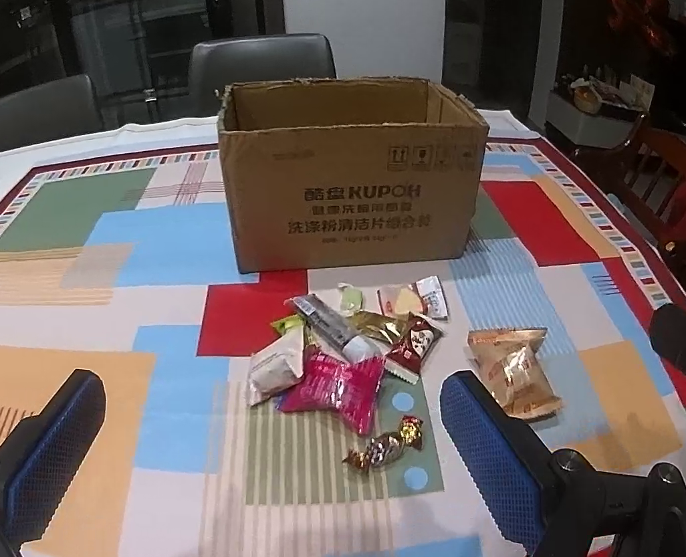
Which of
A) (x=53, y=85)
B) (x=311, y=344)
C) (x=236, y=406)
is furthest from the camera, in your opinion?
(x=53, y=85)

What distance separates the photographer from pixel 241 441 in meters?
0.270

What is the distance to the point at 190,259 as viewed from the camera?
1.351 feet

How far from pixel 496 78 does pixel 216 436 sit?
140.19 inches

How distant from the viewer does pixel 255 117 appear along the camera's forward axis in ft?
1.394

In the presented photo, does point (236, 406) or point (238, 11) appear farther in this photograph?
point (238, 11)

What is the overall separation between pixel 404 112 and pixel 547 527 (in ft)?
1.496

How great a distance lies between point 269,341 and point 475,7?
3726 mm

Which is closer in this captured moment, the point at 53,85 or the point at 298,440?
the point at 298,440

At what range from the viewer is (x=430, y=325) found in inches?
13.24

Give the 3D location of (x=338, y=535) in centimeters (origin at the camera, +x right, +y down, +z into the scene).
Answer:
(0.4, 16.3, 22.5)

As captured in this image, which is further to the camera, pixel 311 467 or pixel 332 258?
pixel 332 258

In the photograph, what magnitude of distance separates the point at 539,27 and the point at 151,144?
8.978 ft

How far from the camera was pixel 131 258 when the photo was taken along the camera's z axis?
0.411 meters

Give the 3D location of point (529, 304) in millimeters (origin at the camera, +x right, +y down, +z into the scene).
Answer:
(187, 27, 380)

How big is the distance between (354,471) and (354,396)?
0.173 ft

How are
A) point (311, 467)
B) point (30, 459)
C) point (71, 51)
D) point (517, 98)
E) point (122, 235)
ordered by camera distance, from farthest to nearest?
point (517, 98) → point (71, 51) → point (122, 235) → point (311, 467) → point (30, 459)

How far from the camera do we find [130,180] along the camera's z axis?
0.547 meters

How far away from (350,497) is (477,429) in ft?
0.616

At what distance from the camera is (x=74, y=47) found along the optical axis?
48.13 inches

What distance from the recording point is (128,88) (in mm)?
1414

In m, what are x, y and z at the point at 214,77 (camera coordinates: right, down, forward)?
(-0.310, -0.508, 0.910)

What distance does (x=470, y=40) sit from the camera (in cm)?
307.0
